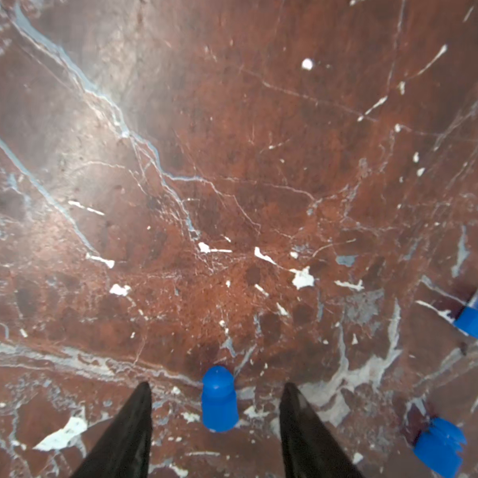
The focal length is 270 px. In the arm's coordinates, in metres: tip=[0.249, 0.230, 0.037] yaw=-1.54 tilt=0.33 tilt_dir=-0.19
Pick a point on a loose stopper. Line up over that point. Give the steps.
Loose stopper: pixel (218, 403)
Where the gripper would land: (210, 347)
Offset right in the picture ~ 0.002 m
Offset up in the picture ~ -0.019 m
Picture right, in the arm's axes = (cos(yaw), sin(yaw)) = (cos(-1.54), sin(-1.54)) = (0.031, -1.000)
Picture up, in the arm's axes = (-sin(yaw), cos(yaw)) = (1.000, 0.031)
Move = offset right * picture right + offset up * picture up = 0.002 * (0.031, -1.000) + (-0.019) * (1.000, 0.031) = (-0.019, -0.003) m
Goal = tip + move = (0.249, 0.230) + (-0.019, -0.003) = (0.230, 0.227) m
Distance to move = sqrt((-0.019)**2 + (-0.003)**2) = 0.019 m
Lined up before the move (within 0.02 m)? 0.019 < 0.02, so yes
